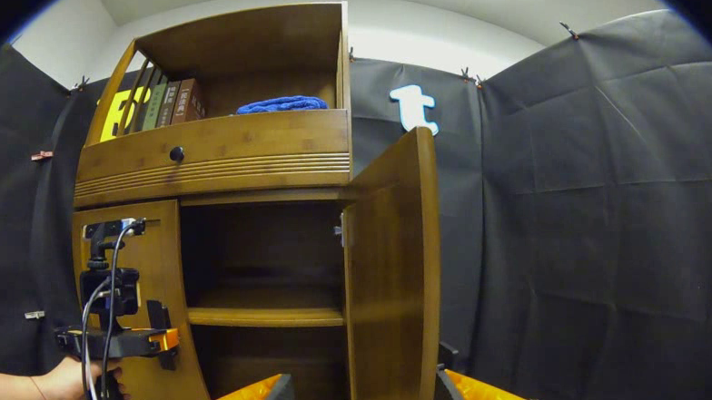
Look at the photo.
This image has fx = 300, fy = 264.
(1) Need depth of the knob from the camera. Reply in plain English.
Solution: 39.7cm.
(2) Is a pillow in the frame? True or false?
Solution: false
